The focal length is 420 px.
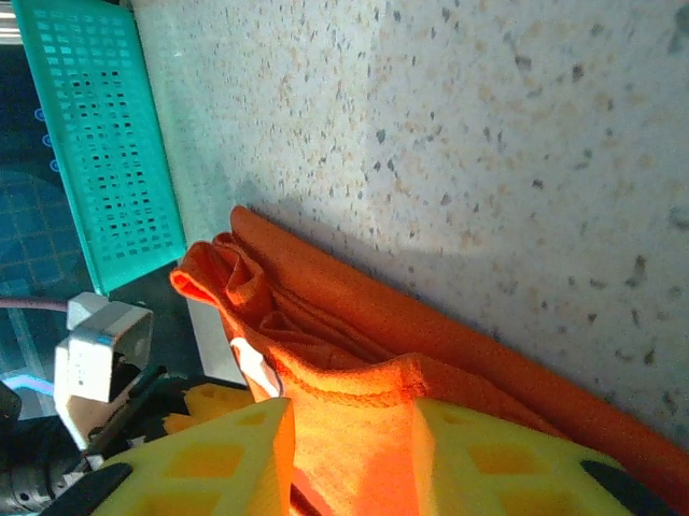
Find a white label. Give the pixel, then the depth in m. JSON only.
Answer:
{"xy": [253, 366], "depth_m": 0.151}

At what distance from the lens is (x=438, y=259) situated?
10.8cm

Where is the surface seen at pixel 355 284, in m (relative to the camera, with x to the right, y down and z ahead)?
(0.003, 0.007, 0.135)

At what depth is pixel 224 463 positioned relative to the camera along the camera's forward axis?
2.80 inches

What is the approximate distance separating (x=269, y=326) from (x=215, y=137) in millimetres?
166

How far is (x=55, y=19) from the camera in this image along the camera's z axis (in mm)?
409

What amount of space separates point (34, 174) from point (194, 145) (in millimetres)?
437

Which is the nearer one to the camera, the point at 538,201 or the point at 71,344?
the point at 538,201

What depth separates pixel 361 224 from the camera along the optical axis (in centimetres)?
13.8

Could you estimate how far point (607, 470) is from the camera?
0.198ft

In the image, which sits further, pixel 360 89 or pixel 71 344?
pixel 71 344

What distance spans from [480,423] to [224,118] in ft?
0.746

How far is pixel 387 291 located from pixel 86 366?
181 millimetres

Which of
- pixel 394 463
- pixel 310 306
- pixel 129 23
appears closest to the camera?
pixel 394 463

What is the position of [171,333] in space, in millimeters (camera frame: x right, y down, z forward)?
(-307, 126, 738)

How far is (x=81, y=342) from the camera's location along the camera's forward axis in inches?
8.46

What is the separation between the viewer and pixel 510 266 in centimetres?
8.8

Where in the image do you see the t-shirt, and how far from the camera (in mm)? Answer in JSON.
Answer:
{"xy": [354, 323], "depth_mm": 134}

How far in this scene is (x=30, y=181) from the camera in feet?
2.026
